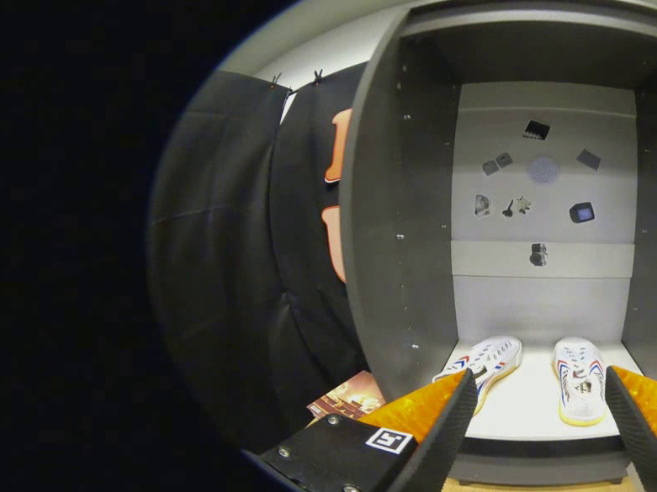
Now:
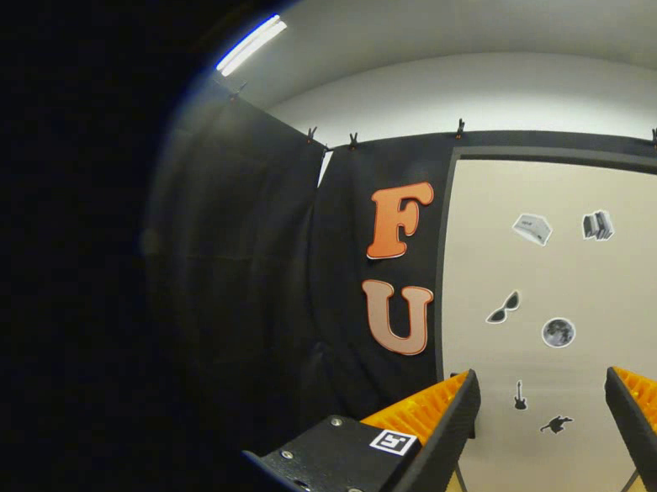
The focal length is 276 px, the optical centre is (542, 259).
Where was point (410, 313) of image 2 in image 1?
hidden
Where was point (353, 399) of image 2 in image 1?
[327, 356]
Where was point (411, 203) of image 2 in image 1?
hidden
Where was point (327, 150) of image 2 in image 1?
[291, 92]
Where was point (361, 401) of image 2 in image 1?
[335, 359]
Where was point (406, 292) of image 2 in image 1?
hidden
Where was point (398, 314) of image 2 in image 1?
hidden
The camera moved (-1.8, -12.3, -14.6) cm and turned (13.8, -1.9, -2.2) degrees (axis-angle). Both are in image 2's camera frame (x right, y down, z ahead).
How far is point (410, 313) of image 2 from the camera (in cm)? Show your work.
Same point in image 1: hidden, so can't triangulate
Estimated depth ~ 83.3 cm
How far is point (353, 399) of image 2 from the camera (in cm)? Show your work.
Same point in image 1: (327, 356)
Lens distortion: too large to triangulate
Estimated depth ~ 80.9 cm
